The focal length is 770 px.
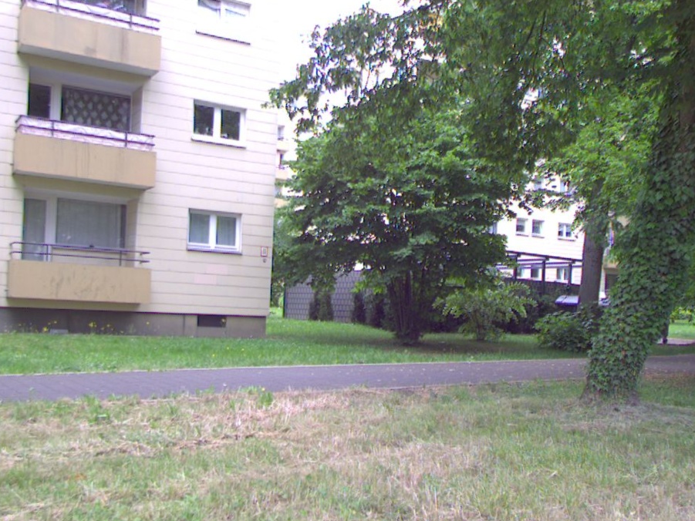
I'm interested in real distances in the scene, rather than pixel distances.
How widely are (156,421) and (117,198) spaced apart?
43.9 ft

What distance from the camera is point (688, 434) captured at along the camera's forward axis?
714 centimetres

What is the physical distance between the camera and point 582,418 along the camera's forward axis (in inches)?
311

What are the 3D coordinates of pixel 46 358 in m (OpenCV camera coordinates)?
(-4.50, 1.41, 11.23)

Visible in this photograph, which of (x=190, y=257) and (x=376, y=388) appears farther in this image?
(x=190, y=257)

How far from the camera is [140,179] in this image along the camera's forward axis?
693 inches

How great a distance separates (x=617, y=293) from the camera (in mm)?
8753

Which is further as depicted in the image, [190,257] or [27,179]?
[190,257]

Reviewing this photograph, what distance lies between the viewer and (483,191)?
1781 centimetres

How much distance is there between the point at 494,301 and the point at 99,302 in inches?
440

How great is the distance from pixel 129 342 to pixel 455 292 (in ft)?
35.5

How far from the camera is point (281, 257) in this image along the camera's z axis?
21.2 m

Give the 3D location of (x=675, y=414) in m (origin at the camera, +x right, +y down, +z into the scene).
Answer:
(3.47, 1.57, 8.19)

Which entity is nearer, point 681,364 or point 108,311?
point 681,364

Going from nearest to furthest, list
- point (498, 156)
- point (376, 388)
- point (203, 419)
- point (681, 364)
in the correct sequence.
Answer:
point (203, 419)
point (376, 388)
point (498, 156)
point (681, 364)

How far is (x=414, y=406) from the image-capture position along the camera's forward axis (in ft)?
26.9

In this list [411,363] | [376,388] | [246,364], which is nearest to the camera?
[376,388]

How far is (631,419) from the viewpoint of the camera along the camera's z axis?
313 inches

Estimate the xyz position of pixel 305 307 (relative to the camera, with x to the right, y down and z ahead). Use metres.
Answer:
(-1.62, 1.73, 29.51)

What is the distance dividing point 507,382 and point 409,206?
9425 mm

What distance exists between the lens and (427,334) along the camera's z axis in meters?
22.4

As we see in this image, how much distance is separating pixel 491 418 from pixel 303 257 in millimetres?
11871

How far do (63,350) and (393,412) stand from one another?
7849mm
